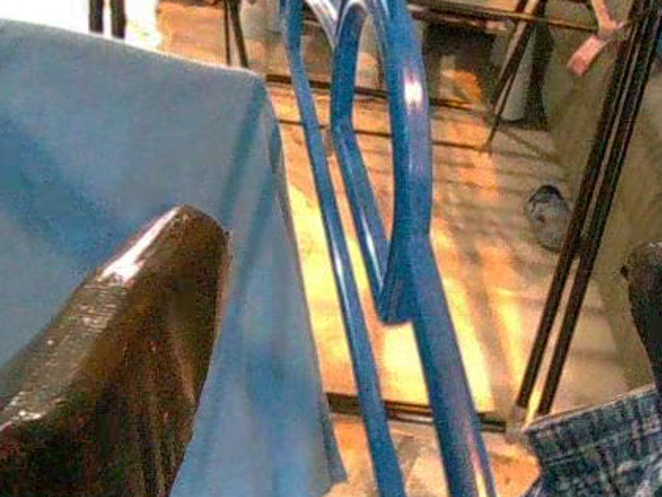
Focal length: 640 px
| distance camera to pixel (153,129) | 23.7 cm. |
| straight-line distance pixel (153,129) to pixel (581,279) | 64.4 cm. |
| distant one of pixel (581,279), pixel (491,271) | Pixel (491,271). |
